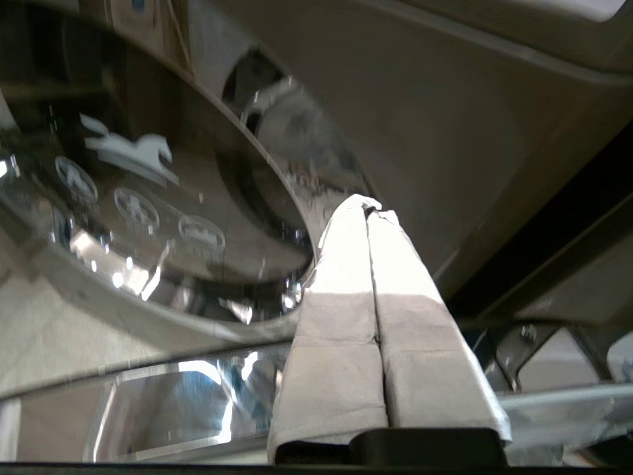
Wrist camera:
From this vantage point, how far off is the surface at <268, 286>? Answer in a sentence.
I'd say 54.9 centimeters.

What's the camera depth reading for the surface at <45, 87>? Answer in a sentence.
Its depth is about 38.3 centimeters.

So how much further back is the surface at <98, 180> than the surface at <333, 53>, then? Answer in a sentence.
The surface at <98, 180> is 23.9 centimeters farther back.

